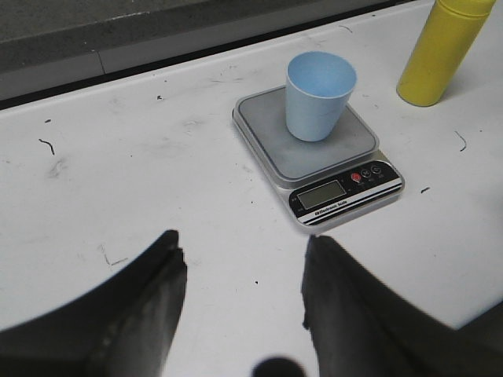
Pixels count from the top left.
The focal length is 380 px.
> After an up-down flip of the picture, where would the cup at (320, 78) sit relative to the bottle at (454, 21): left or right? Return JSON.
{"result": "left"}
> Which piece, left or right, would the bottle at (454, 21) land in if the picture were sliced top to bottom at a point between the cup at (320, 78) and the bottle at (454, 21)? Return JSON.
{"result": "right"}
